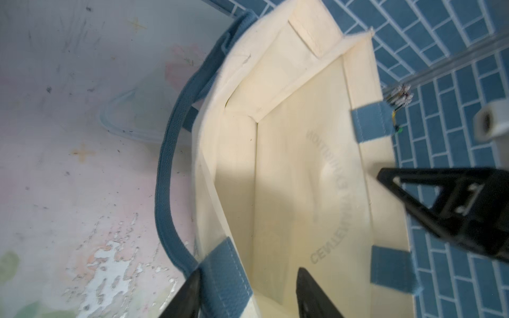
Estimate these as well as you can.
### What is the projected distance from the fingertips to the blue strap @ (x=393, y=266) along the approach direction?
Options: 24.3 cm | 11.3 cm | 5.2 cm
5.2 cm

### If the hand keeps moving straight where it points, how far until the fingertips are level with the bag @ (x=294, y=206)?
Options: 2.4 cm | 4.5 cm | 8.3 cm | 15.4 cm
15.4 cm

